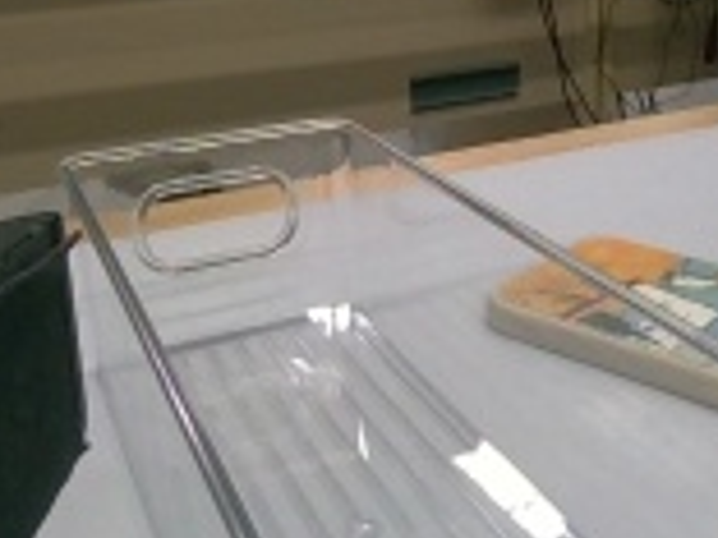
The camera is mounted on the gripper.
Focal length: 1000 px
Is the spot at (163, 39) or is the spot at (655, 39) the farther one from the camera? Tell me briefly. That's the spot at (655, 39).
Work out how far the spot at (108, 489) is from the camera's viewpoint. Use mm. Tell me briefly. 288 millimetres.
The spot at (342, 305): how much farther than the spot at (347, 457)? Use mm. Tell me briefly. About 69 millimetres further away.
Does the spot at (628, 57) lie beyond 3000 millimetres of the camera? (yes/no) no
